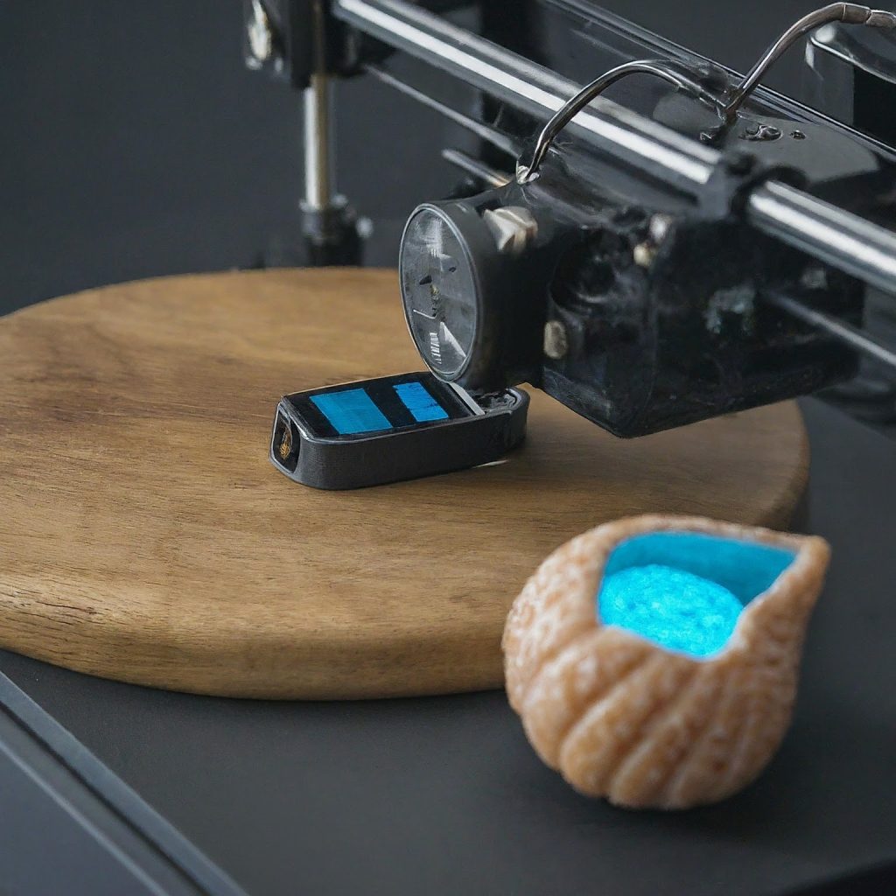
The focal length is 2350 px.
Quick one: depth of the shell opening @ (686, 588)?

approximately 51cm

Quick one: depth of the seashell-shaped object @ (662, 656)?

approximately 48cm

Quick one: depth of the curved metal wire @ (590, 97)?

approximately 56cm

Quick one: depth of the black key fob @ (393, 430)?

approximately 59cm

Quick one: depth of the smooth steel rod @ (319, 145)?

approximately 77cm

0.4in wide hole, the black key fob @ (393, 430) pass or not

no

